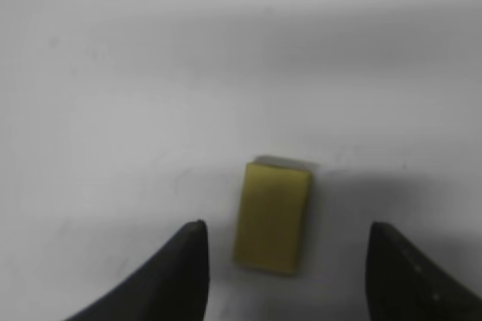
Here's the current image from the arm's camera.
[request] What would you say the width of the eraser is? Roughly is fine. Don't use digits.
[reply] twenty-two millimetres
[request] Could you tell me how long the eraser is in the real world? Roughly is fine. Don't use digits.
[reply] thirty-seven millimetres
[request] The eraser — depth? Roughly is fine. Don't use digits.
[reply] one hundred thirty-four millimetres
